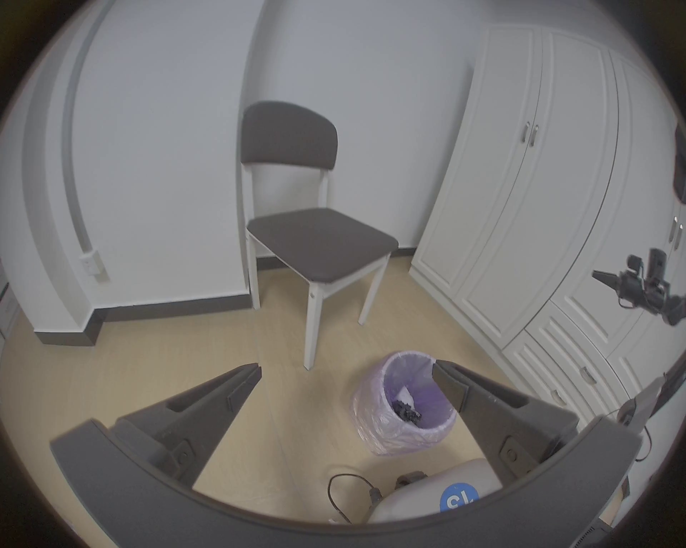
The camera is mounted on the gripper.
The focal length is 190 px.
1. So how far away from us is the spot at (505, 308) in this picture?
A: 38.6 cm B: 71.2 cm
B
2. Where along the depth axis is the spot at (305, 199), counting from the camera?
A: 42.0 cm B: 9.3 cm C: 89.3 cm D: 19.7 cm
C
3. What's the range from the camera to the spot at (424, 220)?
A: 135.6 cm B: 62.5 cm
A
